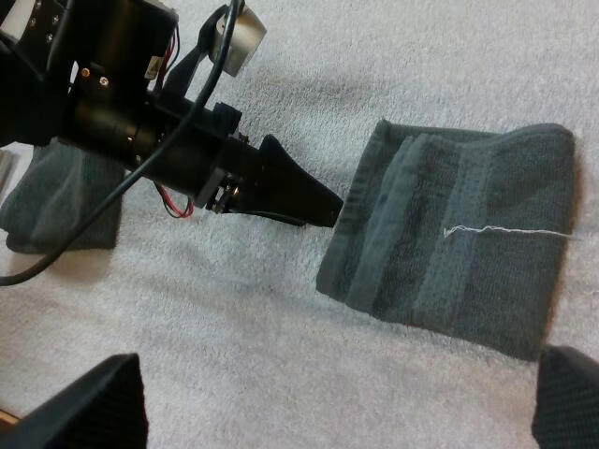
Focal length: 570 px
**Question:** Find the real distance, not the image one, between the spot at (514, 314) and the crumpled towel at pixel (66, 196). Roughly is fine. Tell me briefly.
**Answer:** ~407 mm

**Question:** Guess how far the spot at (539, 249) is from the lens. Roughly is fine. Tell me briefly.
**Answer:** The camera is 333 mm from the spot at (539, 249).

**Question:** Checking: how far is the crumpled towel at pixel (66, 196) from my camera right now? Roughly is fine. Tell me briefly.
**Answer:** 535 mm, roughly.

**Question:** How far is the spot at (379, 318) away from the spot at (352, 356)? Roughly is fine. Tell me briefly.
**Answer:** Looks like 33 mm.

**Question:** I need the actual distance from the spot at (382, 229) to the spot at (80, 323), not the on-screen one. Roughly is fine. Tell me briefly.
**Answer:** They're about 292 mm apart.

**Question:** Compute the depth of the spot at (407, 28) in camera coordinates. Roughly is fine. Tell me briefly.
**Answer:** Roughly 429 mm from the viewpoint.

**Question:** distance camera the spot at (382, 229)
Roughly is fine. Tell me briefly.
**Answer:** Its depth is about 385 mm.

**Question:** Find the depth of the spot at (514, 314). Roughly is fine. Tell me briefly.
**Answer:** 329 mm, roughly.

